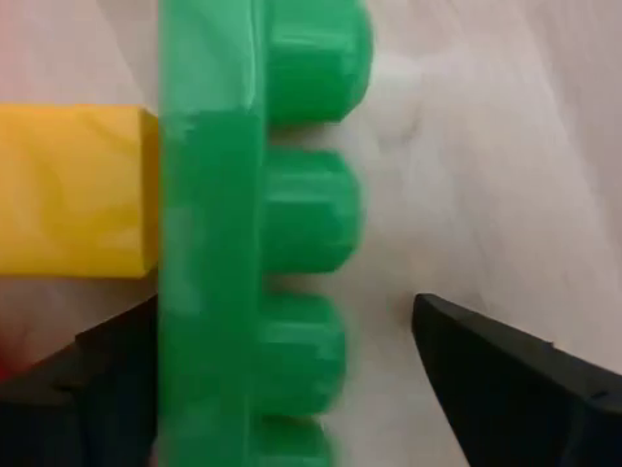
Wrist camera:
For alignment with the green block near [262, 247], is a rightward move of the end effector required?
no
